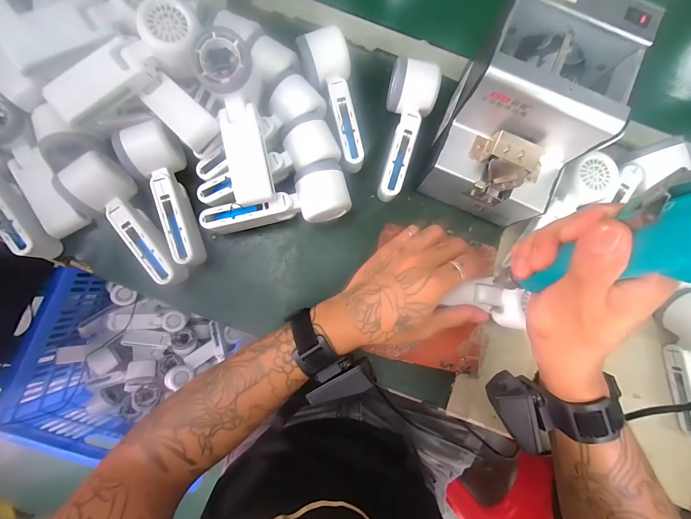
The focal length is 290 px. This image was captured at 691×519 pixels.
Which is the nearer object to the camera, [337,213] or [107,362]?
[337,213]

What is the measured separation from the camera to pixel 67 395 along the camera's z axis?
0.700 meters

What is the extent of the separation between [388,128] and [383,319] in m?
0.243

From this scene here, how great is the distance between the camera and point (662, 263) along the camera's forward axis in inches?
5.90

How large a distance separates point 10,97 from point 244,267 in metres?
0.290

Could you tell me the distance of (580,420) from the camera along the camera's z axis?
0.225 metres

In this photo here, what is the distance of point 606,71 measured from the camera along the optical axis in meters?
0.275

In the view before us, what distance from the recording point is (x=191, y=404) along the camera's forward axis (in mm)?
267

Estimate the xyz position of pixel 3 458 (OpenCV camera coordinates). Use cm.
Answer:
(-102.2, 59.3, 87.9)

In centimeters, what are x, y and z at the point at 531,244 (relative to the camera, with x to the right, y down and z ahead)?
(14.0, -1.1, 22.1)

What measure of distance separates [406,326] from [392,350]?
0.062 meters

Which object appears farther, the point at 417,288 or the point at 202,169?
the point at 202,169

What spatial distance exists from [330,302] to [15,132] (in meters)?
0.390

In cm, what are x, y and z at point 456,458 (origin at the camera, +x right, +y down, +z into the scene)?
(17.1, 30.5, 45.1)

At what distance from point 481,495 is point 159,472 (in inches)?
44.45

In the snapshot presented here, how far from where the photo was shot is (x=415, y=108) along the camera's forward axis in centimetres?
34.5

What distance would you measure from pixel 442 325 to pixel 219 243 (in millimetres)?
271

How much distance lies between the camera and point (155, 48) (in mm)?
288

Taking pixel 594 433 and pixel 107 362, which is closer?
pixel 594 433

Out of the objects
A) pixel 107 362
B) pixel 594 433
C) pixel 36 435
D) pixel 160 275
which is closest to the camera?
pixel 594 433

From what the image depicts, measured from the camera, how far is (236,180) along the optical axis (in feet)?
0.993

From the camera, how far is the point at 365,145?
0.370 metres

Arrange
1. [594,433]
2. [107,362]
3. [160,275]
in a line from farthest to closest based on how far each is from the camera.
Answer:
1. [107,362]
2. [160,275]
3. [594,433]
